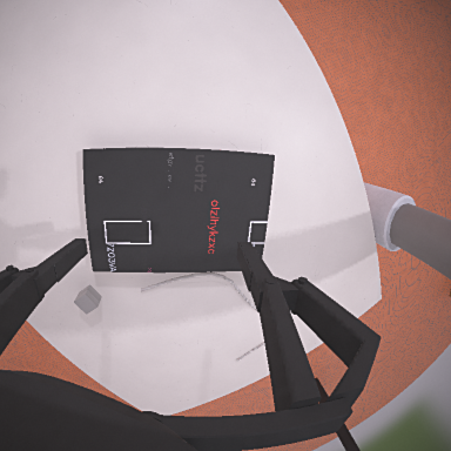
Prompt: pointing at the book: required horizontal and vertical move
(in cm) Digits only. Use signs: + is right and up.
Response: [0.3, 0.9]

Prompt: How far is the block from where the fingertips are? (in cm) Digits only.
Response: 15.1

Prompt: Give me the fingertip distance to the spot at (132, 378). (in cm) Digits only.
Response: 29.8

Prompt: How far does the hand need to go straight ahead to be even with the book? (in cm) Digits only.
Response: 8.0

Prompt: For a straight-on approach to the spot at (331, 98), what lateral and vertical repositioning does the gripper need first? (in cm) Digits only. Use signs: + is right and up.
Response: [18.1, 13.6]

Prompt: To grab the spot at (46, 233), do I steer left or right?
Response: left

